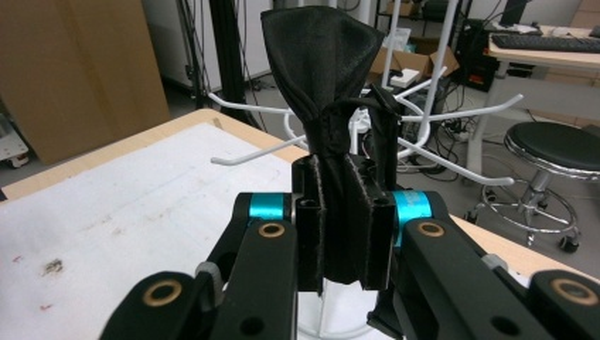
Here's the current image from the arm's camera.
(1) Find the depth of the black cloth pouch located at (321,70).
Solution: It's about 9.2cm away.
(2) Length of the straight line joining pixel (19,262) and the black cloth pouch located at (321,70)?
Solution: Around 46.1cm, point to point.
(3) From the camera, how far is pixel (401,14)?
Solution: About 265.8cm.
(4) How far away from the viewer does pixel (19,262) sit?
Solution: 36.6cm or so.
(5) Between pixel (570,193) and pixel (302,92), what's closest to the camera?
Solution: That would be pixel (302,92).
(6) For pixel (191,316) and pixel (137,17), whose distance to the camera is larger?
Solution: The farther one is pixel (137,17).
(7) How far away does pixel (556,242) sit from the point where this was shot?
Solution: The depth is 118.3cm.
